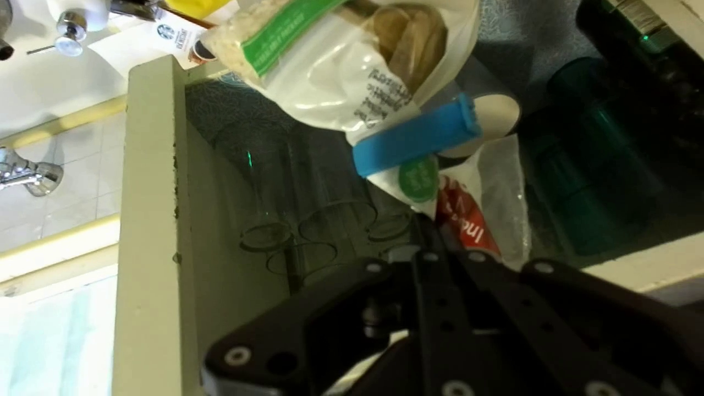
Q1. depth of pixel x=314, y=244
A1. ~46.0 centimeters

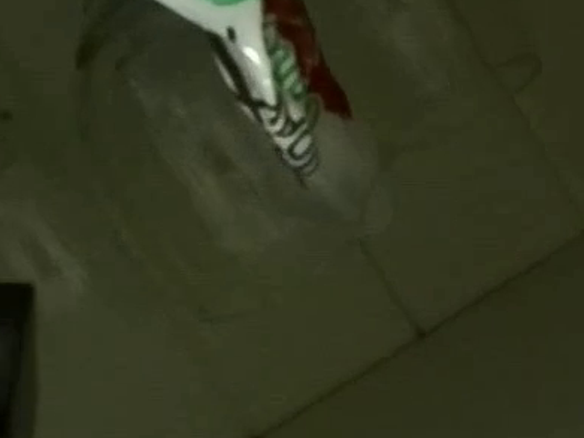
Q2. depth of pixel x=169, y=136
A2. ~33.5 centimeters

